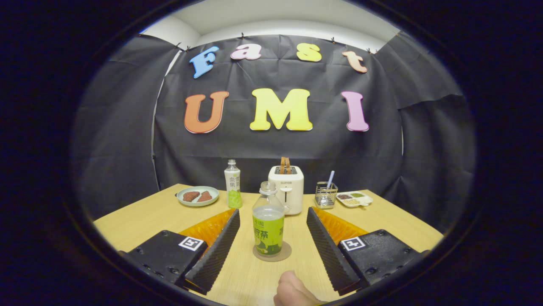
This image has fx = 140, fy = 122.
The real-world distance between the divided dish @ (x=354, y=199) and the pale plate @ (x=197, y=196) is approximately 72.9 cm.
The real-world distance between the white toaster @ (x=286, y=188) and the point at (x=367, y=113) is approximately 73.4 cm.
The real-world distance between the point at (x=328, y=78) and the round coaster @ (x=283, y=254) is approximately 102.2 cm.
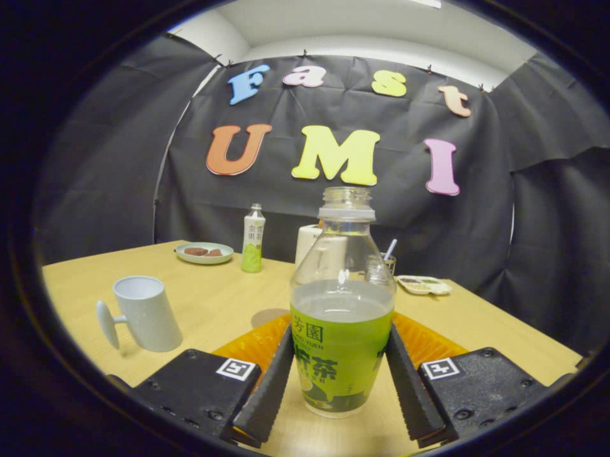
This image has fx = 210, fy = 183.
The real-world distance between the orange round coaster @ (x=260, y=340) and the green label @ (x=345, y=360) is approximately 5.0 cm.
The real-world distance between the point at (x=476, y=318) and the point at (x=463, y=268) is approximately 48.7 cm.
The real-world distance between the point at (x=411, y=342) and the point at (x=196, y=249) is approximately 76.6 cm.
